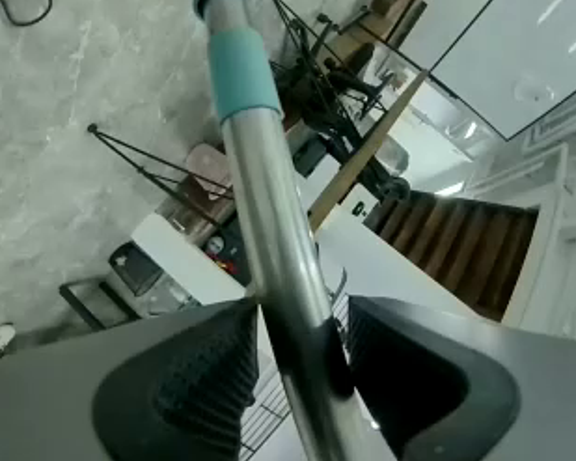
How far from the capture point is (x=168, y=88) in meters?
0.936

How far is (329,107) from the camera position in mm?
1417

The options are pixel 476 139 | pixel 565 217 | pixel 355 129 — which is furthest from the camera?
pixel 476 139

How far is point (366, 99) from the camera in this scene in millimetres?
1462

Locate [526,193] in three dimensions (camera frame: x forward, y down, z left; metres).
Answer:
(2.673, -0.314, -2.813)

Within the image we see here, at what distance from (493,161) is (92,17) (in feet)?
15.890

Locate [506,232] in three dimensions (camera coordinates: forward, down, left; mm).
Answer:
(2642, 122, -2392)

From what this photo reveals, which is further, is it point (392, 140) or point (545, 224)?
point (392, 140)

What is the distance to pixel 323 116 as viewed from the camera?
57.08 inches

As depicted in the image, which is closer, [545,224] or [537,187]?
[545,224]

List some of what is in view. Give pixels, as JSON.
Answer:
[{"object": "pole", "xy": [269, 195]}]

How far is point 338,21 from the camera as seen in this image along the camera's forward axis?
1.754 metres

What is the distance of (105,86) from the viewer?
68.7 cm

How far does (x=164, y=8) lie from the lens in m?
0.619

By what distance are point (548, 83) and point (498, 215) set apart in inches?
72.17

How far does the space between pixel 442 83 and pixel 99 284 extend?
114.92 inches

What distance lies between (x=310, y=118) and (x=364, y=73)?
401 mm

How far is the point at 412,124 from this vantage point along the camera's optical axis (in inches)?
155.15
